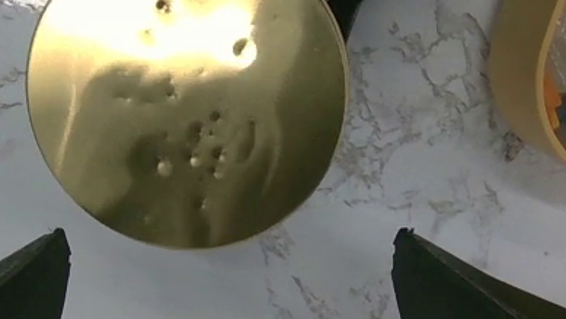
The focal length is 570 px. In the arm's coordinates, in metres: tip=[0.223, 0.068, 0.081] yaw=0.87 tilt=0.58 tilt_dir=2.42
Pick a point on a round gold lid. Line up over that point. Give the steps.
Round gold lid: pixel (188, 66)
Where the gripper would land: (228, 251)
Gap right in the picture ≈ -0.009 m
Gap up in the picture ≈ 0.050 m
Picture right, in the arm's axes = (cos(yaw), sin(yaw)) = (cos(0.87), sin(0.87)) = (0.645, 0.764)
Picture up, in the arm's axes = (-sin(yaw), cos(yaw)) = (-0.764, 0.645)
Move = gap right × picture right + gap up × picture up = -0.009 × (0.645, 0.764) + 0.050 × (-0.764, 0.645) = (-0.044, 0.025) m
Target = tip + move = (0.223, 0.068) + (-0.044, 0.025) = (0.179, 0.093) m
Length of the move = √((-0.044)² + 0.025²) = 0.051 m
Lined up to begin with (within 0.02 m)? 0.051 ≥ 0.02, so no
